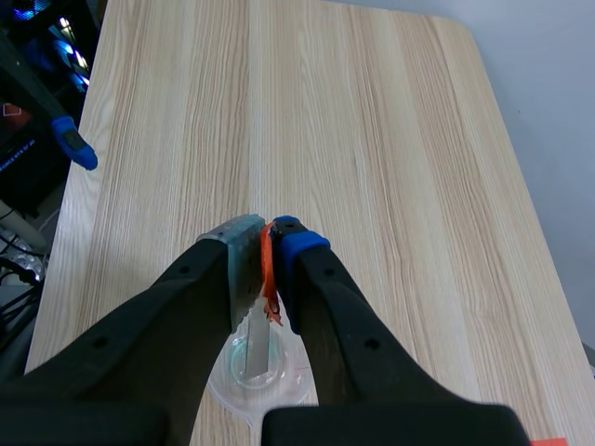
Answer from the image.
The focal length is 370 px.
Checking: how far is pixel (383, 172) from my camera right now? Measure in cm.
roughly 49.7 centimeters

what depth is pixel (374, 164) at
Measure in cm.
roughly 50.0 centimeters

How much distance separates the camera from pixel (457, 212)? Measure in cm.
roughly 49.0 centimeters

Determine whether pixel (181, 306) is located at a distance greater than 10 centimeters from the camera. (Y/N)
N

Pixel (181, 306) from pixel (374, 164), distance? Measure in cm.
roughly 44.9 centimeters

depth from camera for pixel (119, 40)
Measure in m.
roughly 0.515 meters

